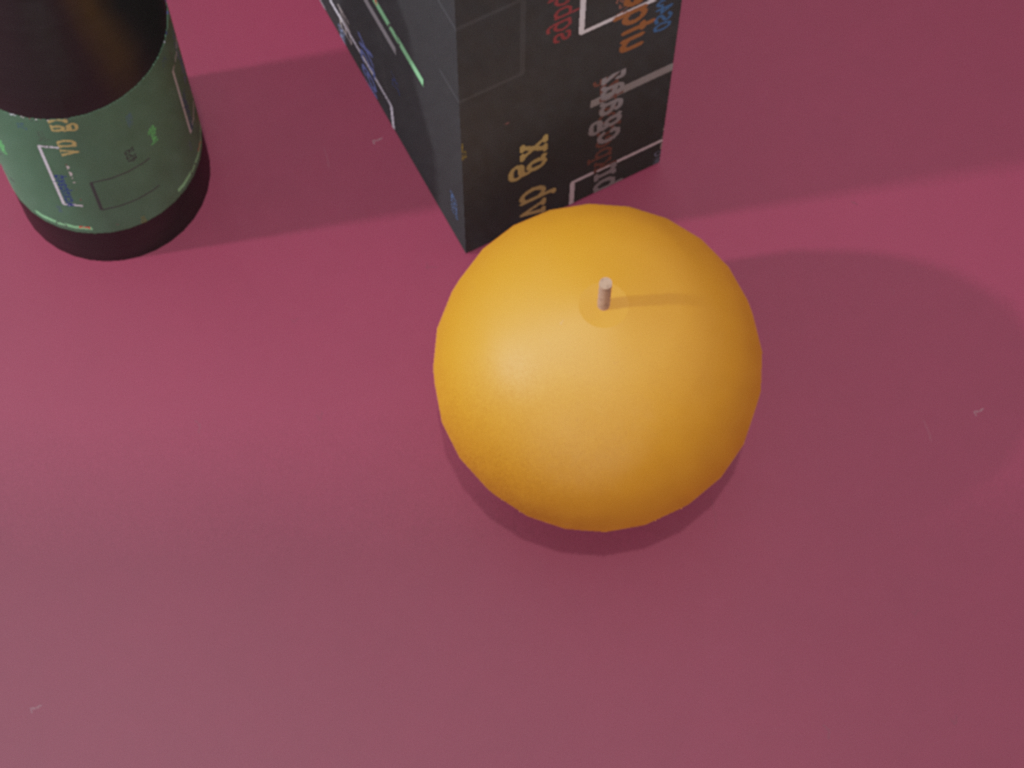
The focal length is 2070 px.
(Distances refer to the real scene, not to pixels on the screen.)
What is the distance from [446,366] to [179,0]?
0.143 metres

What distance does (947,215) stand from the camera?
48.9 centimetres

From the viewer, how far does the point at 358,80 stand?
0.503 m

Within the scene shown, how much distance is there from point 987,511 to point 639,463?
0.312 feet

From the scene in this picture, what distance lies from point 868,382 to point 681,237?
0.072m

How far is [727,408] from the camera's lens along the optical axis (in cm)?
41.8

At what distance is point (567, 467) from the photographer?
0.412 meters

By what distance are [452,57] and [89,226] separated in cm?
10.7

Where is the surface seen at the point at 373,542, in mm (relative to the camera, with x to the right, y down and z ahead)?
(-31, 35, 458)

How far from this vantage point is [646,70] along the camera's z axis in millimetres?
448

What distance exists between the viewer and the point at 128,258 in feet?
1.588

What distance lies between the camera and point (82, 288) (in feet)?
1.580

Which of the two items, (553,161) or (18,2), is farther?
(553,161)

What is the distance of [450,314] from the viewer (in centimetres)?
42.8

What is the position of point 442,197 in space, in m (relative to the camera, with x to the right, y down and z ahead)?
(-0.016, -0.043, 0.480)

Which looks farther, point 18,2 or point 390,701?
point 390,701

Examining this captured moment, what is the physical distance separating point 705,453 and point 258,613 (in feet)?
0.350

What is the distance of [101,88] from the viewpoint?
418 millimetres

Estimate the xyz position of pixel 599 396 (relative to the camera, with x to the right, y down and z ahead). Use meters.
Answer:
(0.017, 0.002, 0.407)

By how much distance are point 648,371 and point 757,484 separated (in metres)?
0.068

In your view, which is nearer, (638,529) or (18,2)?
(18,2)
